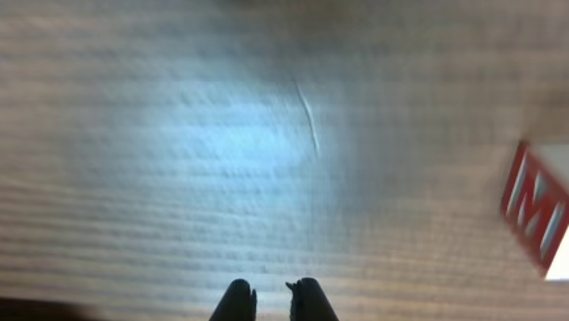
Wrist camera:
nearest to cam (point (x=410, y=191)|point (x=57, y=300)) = point (x=410, y=191)
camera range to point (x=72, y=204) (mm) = 145
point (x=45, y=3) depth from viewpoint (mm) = 106
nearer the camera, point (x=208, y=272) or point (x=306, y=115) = point (x=306, y=115)
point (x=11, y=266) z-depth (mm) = 162
